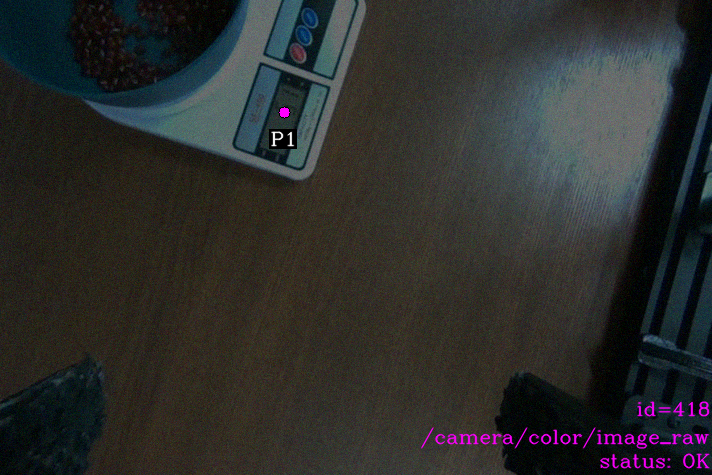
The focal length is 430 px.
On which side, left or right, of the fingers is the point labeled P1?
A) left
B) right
A) left
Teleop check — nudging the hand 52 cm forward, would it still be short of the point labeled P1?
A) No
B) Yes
A) No
